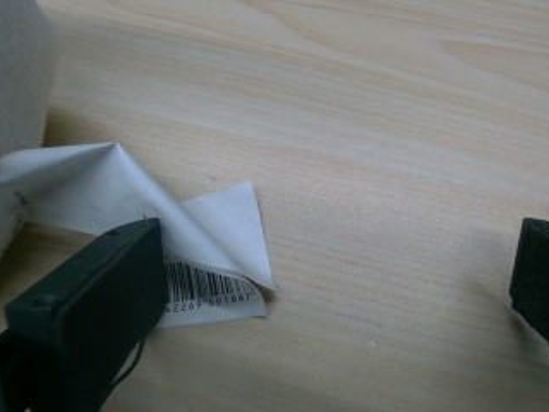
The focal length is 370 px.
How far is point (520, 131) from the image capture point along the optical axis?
0.123m

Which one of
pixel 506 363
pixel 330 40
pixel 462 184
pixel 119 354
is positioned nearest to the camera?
pixel 119 354

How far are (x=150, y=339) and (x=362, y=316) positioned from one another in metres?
0.055

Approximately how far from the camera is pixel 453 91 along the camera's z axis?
133 mm

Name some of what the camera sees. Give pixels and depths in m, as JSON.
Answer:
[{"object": "white barcode tag", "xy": [199, 258], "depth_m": 0.087}]

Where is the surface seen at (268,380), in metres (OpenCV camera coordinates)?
(-0.001, 0.043, 0.092)

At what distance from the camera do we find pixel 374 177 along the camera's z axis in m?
0.117

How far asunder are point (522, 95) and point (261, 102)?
0.097m

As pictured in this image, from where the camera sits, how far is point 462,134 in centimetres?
12.3

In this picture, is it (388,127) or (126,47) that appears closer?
(388,127)

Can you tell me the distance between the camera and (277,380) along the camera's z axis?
92 millimetres

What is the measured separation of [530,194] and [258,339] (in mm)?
95

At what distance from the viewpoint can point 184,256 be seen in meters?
0.088

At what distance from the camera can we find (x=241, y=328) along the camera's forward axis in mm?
98

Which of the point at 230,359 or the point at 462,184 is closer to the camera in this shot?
the point at 230,359

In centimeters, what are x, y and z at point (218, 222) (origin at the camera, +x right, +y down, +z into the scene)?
(-1.6, 0.5, 11.2)

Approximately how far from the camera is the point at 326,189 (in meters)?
0.116

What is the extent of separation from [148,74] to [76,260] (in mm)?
94
